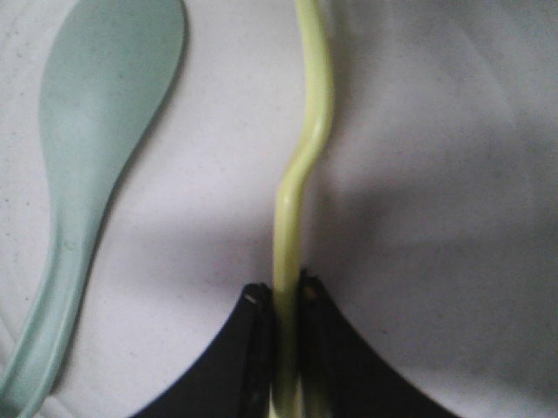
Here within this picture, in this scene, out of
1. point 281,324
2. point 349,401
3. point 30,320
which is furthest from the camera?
point 30,320

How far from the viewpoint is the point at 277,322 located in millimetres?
110

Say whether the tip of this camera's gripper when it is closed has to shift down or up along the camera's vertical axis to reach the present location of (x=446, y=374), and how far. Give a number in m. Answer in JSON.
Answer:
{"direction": "down", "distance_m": 0.019}

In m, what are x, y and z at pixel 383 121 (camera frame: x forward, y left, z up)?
(0.116, -0.029, 0.021)

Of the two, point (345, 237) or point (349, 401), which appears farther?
point (345, 237)

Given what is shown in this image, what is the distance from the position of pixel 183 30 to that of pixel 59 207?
6.6 cm

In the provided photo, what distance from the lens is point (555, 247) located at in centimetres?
10.9

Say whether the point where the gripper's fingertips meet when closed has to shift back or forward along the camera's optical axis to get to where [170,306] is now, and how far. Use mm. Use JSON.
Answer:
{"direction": "forward", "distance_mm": 24}

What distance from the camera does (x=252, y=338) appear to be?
8.5cm

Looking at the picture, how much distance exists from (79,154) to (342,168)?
0.248 feet

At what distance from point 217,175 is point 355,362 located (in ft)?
0.23

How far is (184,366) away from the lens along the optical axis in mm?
143

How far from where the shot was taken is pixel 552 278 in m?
0.11

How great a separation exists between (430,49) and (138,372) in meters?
0.14

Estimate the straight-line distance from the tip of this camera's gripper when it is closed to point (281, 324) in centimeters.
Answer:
0.7

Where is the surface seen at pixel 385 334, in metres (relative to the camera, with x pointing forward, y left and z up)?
(0.126, -0.032, -0.040)

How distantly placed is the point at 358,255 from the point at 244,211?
3.6 cm

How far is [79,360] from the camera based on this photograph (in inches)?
5.96

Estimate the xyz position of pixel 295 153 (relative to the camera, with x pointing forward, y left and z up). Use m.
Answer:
(0.115, -0.005, 0.012)

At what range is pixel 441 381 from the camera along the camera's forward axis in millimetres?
126

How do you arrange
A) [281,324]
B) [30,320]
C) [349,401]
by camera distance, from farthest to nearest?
[30,320], [281,324], [349,401]

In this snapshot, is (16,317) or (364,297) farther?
(16,317)

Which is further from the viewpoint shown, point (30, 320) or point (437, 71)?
point (30, 320)

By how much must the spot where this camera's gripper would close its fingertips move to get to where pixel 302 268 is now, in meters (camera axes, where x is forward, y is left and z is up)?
(0.011, -0.005, 0.011)

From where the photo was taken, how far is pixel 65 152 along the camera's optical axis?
4.97 inches

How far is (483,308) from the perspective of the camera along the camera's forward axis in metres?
0.12
